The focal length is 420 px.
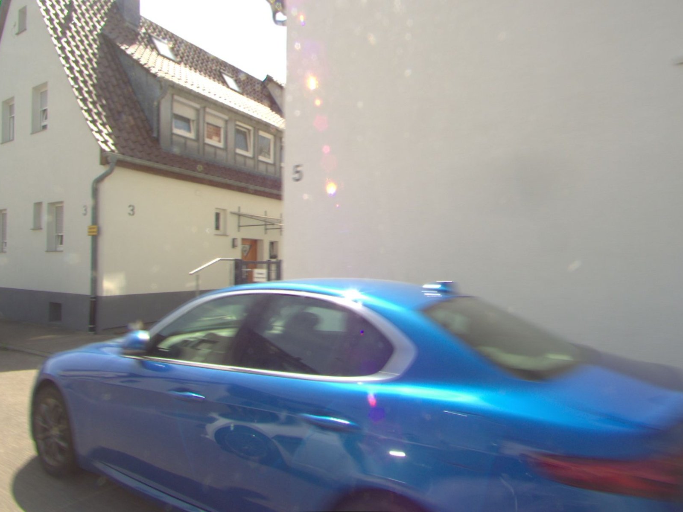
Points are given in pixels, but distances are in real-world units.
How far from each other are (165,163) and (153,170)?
1.12ft

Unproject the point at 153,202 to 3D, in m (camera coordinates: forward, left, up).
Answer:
(10.14, 4.50, 1.24)

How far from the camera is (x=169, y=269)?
414 inches

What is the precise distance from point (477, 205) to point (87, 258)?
8651 mm

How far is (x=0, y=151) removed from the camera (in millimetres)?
12227

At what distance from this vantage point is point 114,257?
934 centimetres

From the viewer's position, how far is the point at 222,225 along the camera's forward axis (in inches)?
479

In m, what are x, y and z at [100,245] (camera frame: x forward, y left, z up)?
(9.23, 5.26, 0.21)

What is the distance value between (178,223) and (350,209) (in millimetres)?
6377

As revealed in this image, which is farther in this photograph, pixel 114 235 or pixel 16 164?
pixel 16 164

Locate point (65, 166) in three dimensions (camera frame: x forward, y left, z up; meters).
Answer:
(10.19, 6.62, 2.06)

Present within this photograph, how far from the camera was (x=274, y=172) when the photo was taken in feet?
47.1

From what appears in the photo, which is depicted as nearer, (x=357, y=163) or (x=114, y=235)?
(x=357, y=163)

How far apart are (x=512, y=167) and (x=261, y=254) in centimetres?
981

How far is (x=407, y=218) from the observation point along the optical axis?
555 centimetres

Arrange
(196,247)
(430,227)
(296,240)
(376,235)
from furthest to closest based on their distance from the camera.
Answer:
(196,247)
(296,240)
(376,235)
(430,227)

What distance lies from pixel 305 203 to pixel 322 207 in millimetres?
338

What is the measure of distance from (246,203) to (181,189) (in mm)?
2312

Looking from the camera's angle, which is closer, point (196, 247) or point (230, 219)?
point (196, 247)

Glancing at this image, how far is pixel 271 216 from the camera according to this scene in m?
13.7

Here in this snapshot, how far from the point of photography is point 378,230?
5.78 meters

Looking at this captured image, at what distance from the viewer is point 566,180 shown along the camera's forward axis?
4.56 m

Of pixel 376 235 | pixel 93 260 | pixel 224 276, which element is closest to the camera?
pixel 376 235
